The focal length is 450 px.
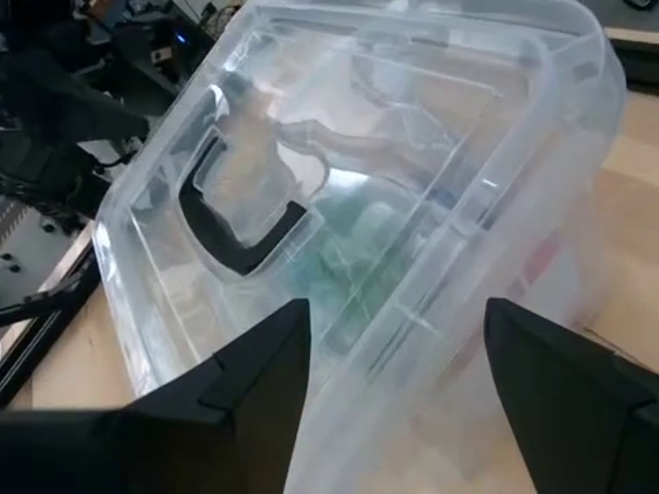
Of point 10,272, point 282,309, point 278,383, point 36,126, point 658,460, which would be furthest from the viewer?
point 10,272

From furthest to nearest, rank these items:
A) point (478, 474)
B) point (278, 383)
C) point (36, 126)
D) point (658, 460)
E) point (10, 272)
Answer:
point (10, 272) → point (36, 126) → point (478, 474) → point (278, 383) → point (658, 460)

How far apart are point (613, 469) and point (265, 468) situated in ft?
0.17

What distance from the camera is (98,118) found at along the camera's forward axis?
294 millimetres

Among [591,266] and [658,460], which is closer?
[658,460]

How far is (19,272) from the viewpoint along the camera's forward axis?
2.98 m

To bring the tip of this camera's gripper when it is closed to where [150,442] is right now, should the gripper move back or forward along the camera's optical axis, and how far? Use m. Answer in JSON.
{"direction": "back", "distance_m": 0.069}

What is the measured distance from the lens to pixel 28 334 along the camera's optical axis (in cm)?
68.0

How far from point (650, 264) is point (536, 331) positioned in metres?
0.19

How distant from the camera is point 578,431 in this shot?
68mm

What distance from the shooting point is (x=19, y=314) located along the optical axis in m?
0.62

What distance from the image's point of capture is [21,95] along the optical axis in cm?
28.5

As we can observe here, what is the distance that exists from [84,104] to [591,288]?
1.045 ft

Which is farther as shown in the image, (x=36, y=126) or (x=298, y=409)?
(x=36, y=126)

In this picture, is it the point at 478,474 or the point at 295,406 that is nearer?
the point at 295,406

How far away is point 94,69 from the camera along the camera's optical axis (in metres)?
0.33

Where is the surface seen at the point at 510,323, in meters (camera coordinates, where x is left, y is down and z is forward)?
(-0.038, 0.016, 0.090)

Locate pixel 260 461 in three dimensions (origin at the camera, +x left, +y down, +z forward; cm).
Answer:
(1.0, 3.3, 6.8)

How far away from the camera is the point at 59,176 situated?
0.58 m

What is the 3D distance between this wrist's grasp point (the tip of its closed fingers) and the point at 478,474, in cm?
16.9

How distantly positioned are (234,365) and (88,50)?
0.33 metres

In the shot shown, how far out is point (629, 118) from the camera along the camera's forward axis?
0.838ft

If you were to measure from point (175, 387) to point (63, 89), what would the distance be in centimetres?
28.4

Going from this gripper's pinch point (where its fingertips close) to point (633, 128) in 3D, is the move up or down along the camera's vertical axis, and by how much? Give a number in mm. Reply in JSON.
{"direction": "up", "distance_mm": 90}

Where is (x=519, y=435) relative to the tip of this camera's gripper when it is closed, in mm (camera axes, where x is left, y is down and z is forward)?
(-20, 20, -21)

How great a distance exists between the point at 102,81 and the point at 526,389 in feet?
1.15

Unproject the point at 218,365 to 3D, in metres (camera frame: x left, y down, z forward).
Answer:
(0.017, 0.018, 0.071)
